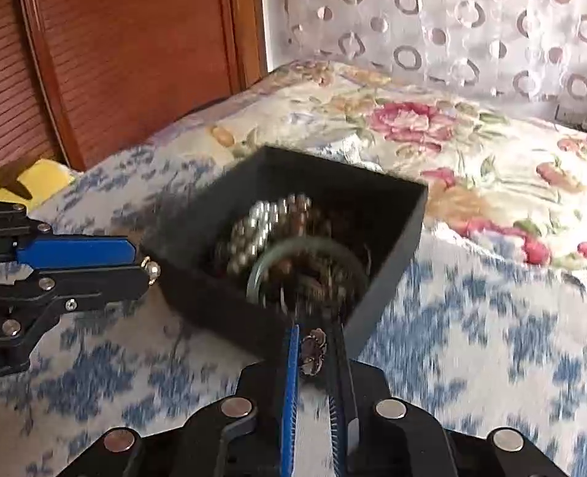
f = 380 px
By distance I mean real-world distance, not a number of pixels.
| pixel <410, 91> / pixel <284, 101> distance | 45.2 centimeters. |
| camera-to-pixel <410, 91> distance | 120.6 centimeters. |
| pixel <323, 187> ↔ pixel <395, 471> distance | 21.6 centimeters. |
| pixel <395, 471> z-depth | 6.5 centimeters. |
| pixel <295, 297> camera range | 21.8 centimeters. |
